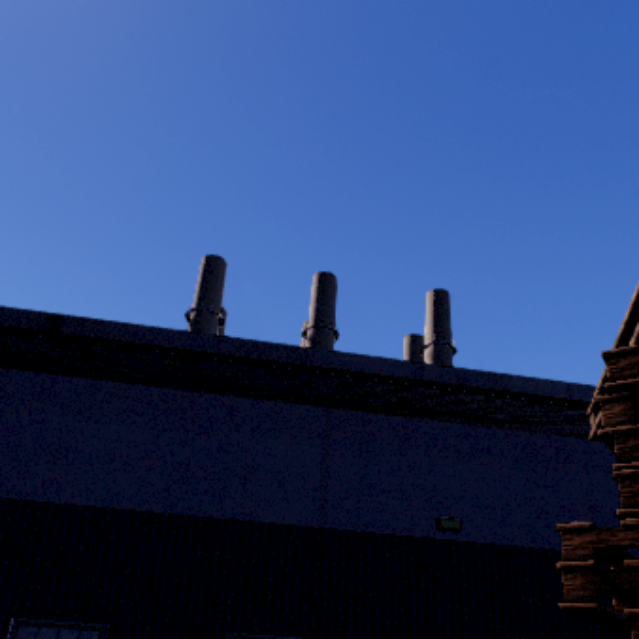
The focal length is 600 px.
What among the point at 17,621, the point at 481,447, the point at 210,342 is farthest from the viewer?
the point at 481,447

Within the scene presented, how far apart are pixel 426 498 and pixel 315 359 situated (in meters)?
6.87

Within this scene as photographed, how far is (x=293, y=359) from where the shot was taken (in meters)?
5.79

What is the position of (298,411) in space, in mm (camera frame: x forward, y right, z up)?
(12158, -401, -1957)

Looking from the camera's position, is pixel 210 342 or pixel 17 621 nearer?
pixel 210 342

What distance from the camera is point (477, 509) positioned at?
37.8ft

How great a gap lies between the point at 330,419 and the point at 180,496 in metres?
3.34

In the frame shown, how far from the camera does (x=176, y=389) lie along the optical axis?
11898mm

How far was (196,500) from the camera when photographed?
10.9 metres

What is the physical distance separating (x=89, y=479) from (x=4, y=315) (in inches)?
243

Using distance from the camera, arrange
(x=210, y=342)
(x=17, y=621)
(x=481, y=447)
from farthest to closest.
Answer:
1. (x=481, y=447)
2. (x=17, y=621)
3. (x=210, y=342)

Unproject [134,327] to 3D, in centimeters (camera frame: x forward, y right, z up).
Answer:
(571, -169, -12)

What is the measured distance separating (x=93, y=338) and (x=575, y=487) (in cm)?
1041

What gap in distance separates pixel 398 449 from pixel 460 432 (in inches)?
57.1

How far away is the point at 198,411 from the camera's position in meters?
11.9

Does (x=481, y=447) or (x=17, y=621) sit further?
(x=481, y=447)

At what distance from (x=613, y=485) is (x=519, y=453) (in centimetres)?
215

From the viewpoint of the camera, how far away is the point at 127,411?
1166cm

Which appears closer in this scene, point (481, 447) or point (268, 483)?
point (268, 483)

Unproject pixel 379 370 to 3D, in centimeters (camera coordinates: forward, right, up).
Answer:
(586, 60, -54)

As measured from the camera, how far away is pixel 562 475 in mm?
12179

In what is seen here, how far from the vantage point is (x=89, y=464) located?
36.1ft

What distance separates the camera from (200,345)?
5726mm
